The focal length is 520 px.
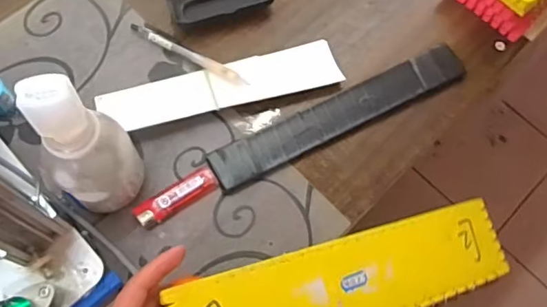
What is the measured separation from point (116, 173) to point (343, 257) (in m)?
0.21

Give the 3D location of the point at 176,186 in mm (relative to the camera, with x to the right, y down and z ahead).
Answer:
(-91, 31, 486)

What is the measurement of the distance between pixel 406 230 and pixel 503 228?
814mm

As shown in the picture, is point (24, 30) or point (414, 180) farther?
point (414, 180)

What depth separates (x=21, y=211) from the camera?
386 millimetres

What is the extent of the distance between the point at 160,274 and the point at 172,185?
107 mm

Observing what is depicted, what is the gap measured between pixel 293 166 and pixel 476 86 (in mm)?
212

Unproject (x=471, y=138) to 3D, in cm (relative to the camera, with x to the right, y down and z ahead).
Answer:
(48.3, -3.8, 125.9)

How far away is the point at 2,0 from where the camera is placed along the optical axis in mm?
560

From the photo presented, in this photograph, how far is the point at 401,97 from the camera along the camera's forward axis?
522mm

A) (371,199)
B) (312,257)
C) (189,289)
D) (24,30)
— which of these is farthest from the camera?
(24,30)

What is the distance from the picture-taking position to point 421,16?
0.57m

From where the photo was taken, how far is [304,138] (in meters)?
0.50

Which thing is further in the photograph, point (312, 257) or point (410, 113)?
point (410, 113)

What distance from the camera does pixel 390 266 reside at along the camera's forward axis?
0.48 m

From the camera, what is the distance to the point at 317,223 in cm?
48.6

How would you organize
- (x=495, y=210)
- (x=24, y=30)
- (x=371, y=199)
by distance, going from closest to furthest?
(x=371, y=199), (x=24, y=30), (x=495, y=210)

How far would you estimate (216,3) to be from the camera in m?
0.56

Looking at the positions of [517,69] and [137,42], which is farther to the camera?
[517,69]

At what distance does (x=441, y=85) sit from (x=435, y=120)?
0.123ft

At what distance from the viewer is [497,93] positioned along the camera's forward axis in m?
1.25

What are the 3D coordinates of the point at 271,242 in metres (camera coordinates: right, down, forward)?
(-0.002, 0.082, 0.477)

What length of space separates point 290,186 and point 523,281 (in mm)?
782
